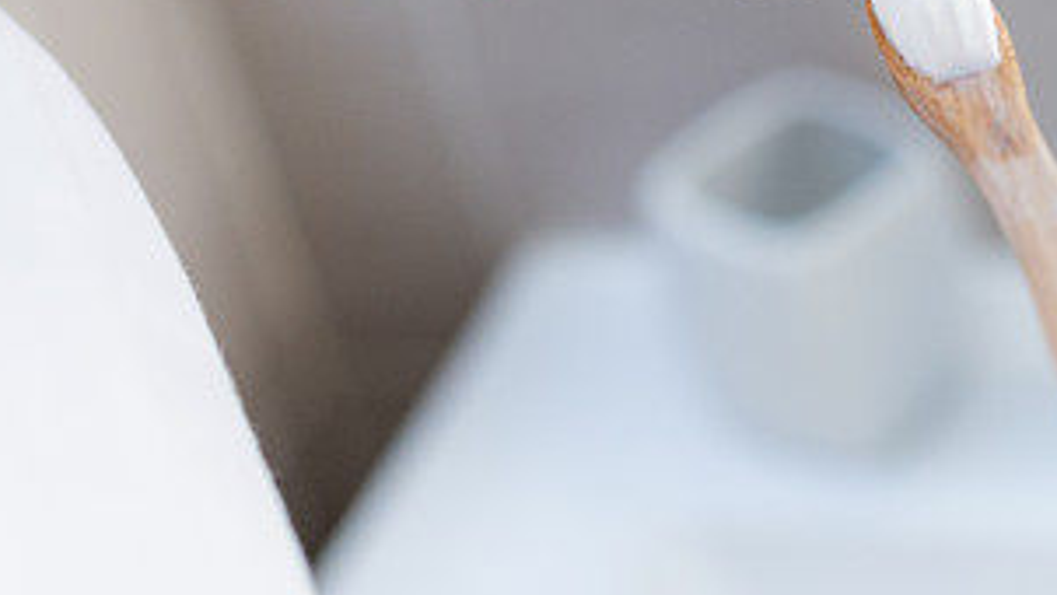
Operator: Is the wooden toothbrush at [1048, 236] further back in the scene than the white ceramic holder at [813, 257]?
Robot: Nope
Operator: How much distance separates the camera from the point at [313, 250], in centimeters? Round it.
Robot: Estimated at 102 cm.
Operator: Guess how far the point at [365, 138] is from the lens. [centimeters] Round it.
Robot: About 102 cm.
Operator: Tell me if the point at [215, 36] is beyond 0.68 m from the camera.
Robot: Yep
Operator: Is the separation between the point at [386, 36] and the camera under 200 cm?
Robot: Yep
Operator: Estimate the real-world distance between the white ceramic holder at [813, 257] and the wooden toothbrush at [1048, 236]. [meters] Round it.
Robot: Roughly 0.42 m.
